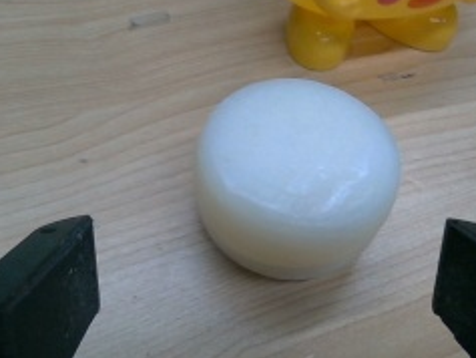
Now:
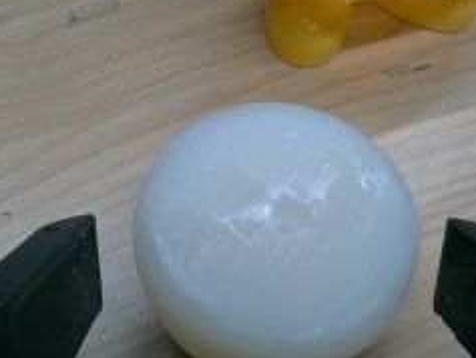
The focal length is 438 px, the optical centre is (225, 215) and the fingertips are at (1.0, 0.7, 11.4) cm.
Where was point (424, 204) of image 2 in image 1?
[407, 171]
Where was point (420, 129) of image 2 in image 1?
[405, 119]
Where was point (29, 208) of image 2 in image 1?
[100, 157]
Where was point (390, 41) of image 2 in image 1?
[384, 55]
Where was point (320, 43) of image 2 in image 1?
[329, 51]
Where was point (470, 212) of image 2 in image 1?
[443, 178]
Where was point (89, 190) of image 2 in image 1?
[148, 147]
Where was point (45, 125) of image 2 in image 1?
[112, 100]
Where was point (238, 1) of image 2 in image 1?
[264, 19]
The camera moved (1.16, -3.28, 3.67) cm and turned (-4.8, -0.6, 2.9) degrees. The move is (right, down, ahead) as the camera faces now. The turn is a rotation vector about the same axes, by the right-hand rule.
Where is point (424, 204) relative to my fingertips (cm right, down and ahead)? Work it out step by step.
Match in image 1: (407, 171)
Lens distortion: small
Corrected for the turn = (407, 171) rotated by (4.8, 0.6, -2.9) degrees = (411, 124)
Parallax in y = 124 − 204 = -80 px
Pixels from centre = 124 − 215 = -91 px
Depth = (focal length × move down − pixels from centre × move ahead) ÷ parallax = (438 × (-3.28) − (-91) × 3.67) ÷ (-80) = (-1436.64 − (-333.97)) ÷ (-80) = -1102.67 ÷ (-80) = 13.8 cm
Right of the camera = (x − centre x) × depth ÷ focal length = (424 − 225) × 13.8 ÷ 438 = 6.3 cm
Down from the camera = (y − centre y) × depth ÷ focal length = (204 − 215) × 13.8 ÷ 438 = -0.3 cm
From the fingertips = (right, down, depth) − fingertips = (6.3, -0.3, 13.8) − (1.0, 0.7, 11.4) = (5.3, -1.0, 2.4) cm
Is that point where the fingertips would close? no
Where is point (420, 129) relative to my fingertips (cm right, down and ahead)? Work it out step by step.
Match in image 1: (405, 119)
Lens distortion: small
Corrected for the turn = (405, 119) rotated by (4.8, 0.6, -2.9) degrees = (408, 70)
Parallax in y = 70 − 129 = -59 px
Pixels from centre = 70 − 215 = -145 px
Depth = (focal length × move down − pixels from centre × move ahead) ÷ parallax = (438 × (-3.28) − (-145) × 3.67) ÷ (-59) = (-1436.64 − (-532.15)) ÷ (-59) = -904.49 ÷ (-59) = 15.3 cm
Right of the camera = (x − centre x) × depth ÷ focal length = (420 − 225) × 15.3 ÷ 438 = 6.8 cm
Down from the camera = (y − centre y) × depth ÷ focal length = (129 − 215) × 15.3 ÷ 438 = -3.0 cm
From the fingertips = (right, down, depth) − fingertips = (6.8, -3.0, 15.3) − (1.0, 0.7, 11.4) = (5.8, -3.7, 3.9) cm
Is that point where the fingertips would close? no
